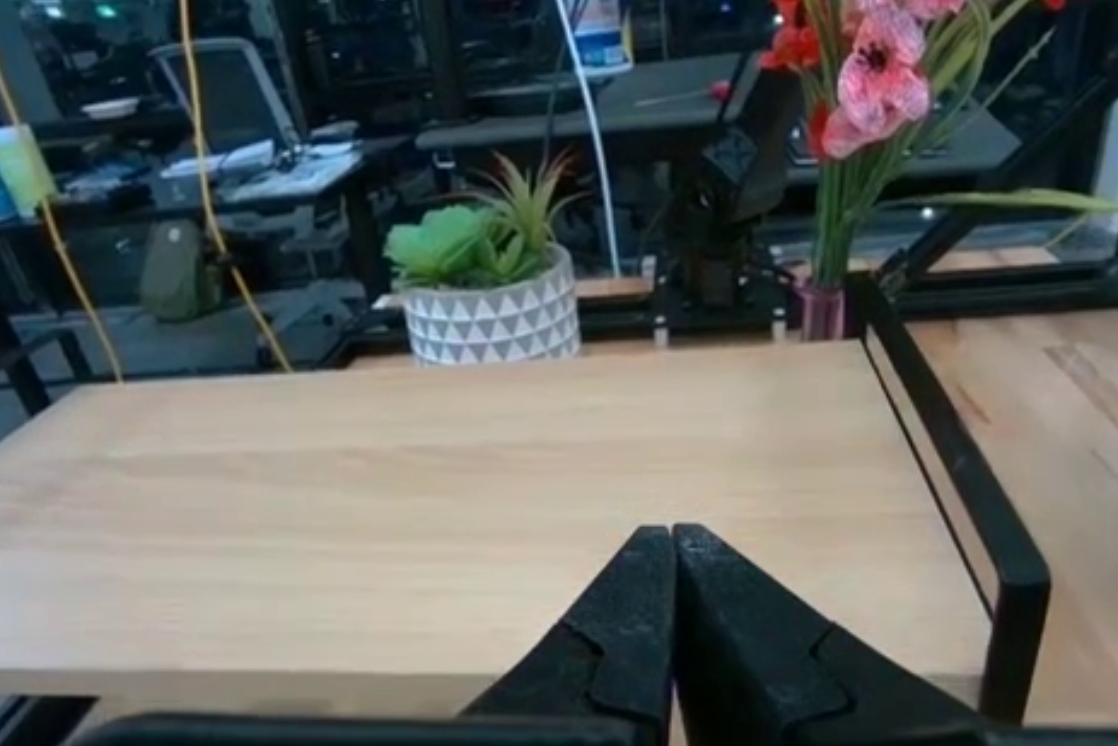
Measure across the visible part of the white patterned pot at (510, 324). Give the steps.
True size: about 12.8 cm
Edges: (406, 318), (576, 299)
Size in pixels = sqrt((576 - 406)^2 + (318 - 299)^2) = 171 px
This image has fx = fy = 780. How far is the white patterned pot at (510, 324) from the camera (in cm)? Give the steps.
Depth = focal length * true size / size in pixels = 780 * 12.8 / 171 = 58.4 cm
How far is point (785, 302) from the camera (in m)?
0.725
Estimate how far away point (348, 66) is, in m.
3.114
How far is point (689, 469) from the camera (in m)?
0.284
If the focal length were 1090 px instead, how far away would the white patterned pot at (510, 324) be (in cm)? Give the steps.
Depth = focal length * true size / size in pixels = 1090 * 12.8 / 171 = 81.6 cm
